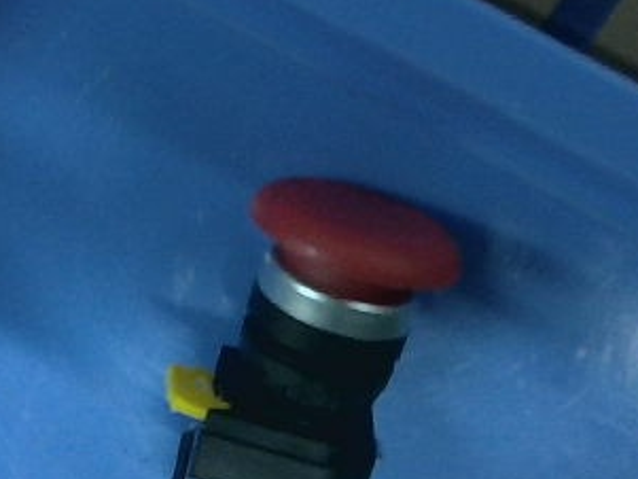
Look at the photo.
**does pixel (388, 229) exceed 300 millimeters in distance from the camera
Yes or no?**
no

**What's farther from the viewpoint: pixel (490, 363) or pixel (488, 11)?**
pixel (490, 363)

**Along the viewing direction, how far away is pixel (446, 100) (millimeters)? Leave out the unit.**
176

